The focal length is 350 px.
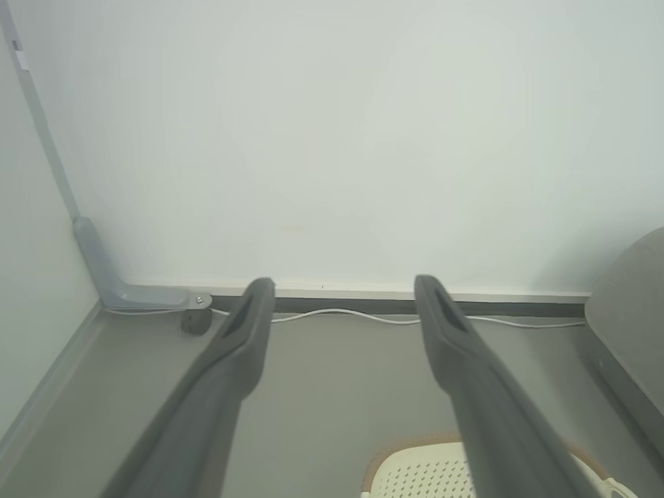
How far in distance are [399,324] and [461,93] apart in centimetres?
47.0

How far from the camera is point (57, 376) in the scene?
57.6 cm

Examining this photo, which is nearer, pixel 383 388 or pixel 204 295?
pixel 383 388

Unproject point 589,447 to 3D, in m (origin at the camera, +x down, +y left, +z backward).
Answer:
(0.330, -0.426, -0.530)

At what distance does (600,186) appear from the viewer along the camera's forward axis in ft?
2.039

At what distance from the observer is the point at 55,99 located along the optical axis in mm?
535

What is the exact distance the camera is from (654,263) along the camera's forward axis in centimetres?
50.7

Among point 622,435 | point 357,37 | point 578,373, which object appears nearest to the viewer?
point 357,37

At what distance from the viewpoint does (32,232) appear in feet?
1.705

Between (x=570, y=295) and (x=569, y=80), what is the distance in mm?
485

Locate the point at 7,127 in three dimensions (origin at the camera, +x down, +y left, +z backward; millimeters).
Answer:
(-161, 428, -470)

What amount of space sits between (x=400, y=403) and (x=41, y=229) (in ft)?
2.096

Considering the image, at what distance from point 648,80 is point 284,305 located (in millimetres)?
764

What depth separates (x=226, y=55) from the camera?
509 mm

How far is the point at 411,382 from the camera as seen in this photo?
0.639 m

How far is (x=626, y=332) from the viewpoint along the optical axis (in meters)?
0.537

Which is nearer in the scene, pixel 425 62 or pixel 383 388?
pixel 425 62

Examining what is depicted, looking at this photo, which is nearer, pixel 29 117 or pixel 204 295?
pixel 29 117

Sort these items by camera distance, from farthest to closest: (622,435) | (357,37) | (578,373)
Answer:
(578,373) → (622,435) → (357,37)

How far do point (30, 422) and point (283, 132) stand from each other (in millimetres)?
604

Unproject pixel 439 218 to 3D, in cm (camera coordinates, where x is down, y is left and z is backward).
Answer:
(-5.8, -20.6, -66.1)

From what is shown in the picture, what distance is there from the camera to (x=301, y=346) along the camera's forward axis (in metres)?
0.704

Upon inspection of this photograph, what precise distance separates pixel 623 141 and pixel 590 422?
499mm
